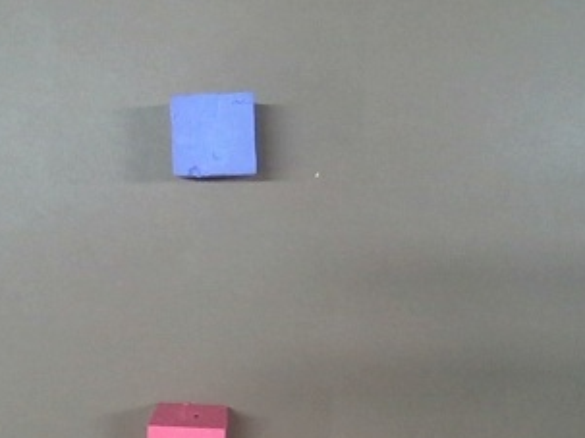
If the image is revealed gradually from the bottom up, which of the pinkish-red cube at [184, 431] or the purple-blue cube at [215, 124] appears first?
the pinkish-red cube
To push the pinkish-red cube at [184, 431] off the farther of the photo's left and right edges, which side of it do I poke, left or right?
left
